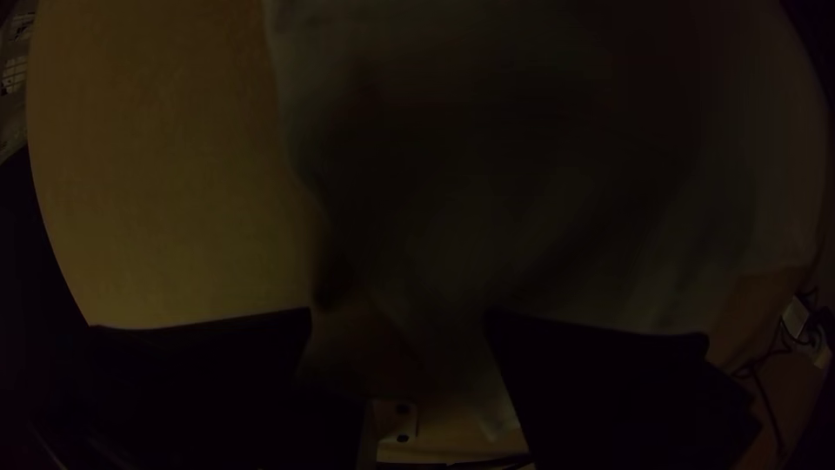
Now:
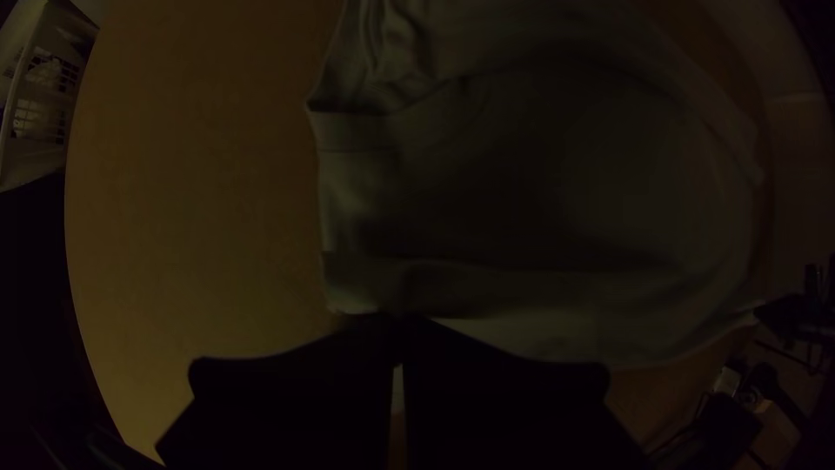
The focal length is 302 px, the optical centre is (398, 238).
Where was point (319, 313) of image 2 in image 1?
[249, 44]
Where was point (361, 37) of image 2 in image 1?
out of view
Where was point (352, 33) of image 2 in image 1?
out of view
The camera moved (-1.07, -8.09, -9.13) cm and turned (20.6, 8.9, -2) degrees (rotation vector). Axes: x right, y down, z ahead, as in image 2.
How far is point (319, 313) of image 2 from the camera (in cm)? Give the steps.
In image 1: (249, 44)
Lens distortion: too large to triangulate
Depth by eye ≈ 17.3 cm
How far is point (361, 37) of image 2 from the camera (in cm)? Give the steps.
In image 1: out of view, so can't triangulate
Depth by eye ≈ 14.6 cm
